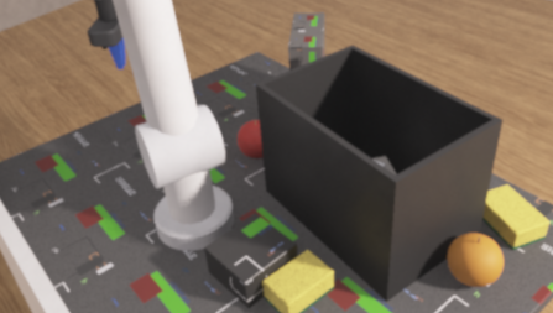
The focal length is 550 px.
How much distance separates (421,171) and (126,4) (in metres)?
0.427

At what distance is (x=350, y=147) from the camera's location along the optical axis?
70.1 centimetres

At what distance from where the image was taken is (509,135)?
251.3 cm

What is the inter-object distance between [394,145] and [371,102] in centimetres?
8.3

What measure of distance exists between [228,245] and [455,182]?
0.332 meters

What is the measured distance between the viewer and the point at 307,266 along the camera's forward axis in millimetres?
787

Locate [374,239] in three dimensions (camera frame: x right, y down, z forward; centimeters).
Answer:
(13.1, 11.0, 73.7)

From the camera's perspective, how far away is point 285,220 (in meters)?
0.917

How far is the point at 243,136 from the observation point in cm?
101.6

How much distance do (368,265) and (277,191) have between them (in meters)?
0.222

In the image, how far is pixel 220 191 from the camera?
93.3 cm

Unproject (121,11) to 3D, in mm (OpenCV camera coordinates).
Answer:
(-202, -189, 705)

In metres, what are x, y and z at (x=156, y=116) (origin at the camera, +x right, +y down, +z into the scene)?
(-0.168, -0.056, 0.767)

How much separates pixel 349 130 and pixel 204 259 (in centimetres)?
36.0

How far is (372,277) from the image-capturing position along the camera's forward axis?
2.569ft

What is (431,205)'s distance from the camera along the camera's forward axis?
72.2cm

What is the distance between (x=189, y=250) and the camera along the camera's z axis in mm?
873
